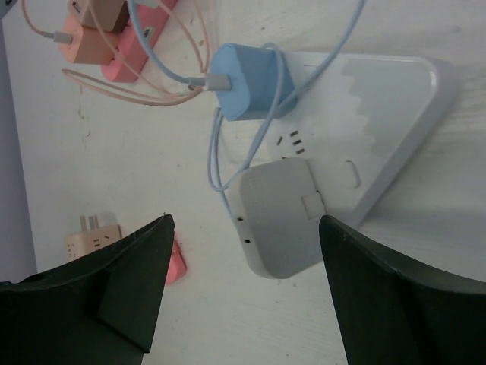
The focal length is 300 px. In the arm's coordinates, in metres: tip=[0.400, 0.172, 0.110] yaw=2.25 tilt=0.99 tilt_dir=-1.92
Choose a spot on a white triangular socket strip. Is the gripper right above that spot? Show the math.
White triangular socket strip: at (380, 114)
Where the gripper would land: (263, 219)
Gap right in the picture ≈ 0.048 m
Gap up in the picture ≈ 0.055 m
Picture right, in the arm's axes = (cos(yaw), sin(yaw)) = (cos(2.25), sin(2.25)) = (-0.628, 0.778)
Picture up, in the arm's axes = (-sin(yaw), cos(yaw)) = (-0.778, -0.628)
Move = gap right × picture right + gap up × picture up = 0.048 × (-0.628, 0.778) + 0.055 × (-0.778, -0.628) = (-0.073, 0.003) m
Goal = tip + move = (0.400, 0.172) + (-0.073, 0.003) = (0.327, 0.175) m
Length of the move = √((-0.073)² + 0.003²) = 0.073 m
Lined up (within 0.02 m)? 0.073 ≥ 0.02, so no
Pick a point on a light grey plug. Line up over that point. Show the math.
Light grey plug: at (281, 216)
Where the gripper would land: (263, 219)
Gap right in the picture ≈ 0.003 m
Gap up in the picture ≈ 0.000 m
Picture right, in the arm's axes = (cos(yaw), sin(yaw)) = (cos(2.25), sin(2.25)) = (-0.628, 0.778)
Picture up, in the arm's axes = (-sin(yaw), cos(yaw)) = (-0.778, -0.628)
Move = gap right × picture right + gap up × picture up = 0.003 × (-0.628, 0.778) + 0.000 × (-0.778, -0.628) = (-0.002, 0.002) m
Goal = tip + move = (0.400, 0.172) + (-0.002, 0.002) = (0.398, 0.174) m
Length of the move = √((-0.002)² + 0.002²) = 0.003 m
Lined up before the move (within 0.02 m)? 0.003 < 0.02, so yes
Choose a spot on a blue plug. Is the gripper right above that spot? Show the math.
Blue plug: at (247, 80)
Where the gripper would land: (263, 219)
Gap right in the picture ≈ -0.014 m
Gap up in the picture ≈ 0.075 m
Picture right, in the arm's axes = (cos(yaw), sin(yaw)) = (cos(2.25), sin(2.25)) = (-0.628, 0.778)
Picture up, in the arm's axes = (-sin(yaw), cos(yaw)) = (-0.778, -0.628)
Move = gap right × picture right + gap up × picture up = -0.014 × (-0.628, 0.778) + 0.075 × (-0.778, -0.628) = (-0.050, -0.058) m
Goal = tip + move = (0.400, 0.172) + (-0.050, -0.058) = (0.350, 0.114) m
Length of the move = √((-0.050)² + (-0.058)²) = 0.077 m
Lined up (within 0.02 m)? 0.077 ≥ 0.02, so no
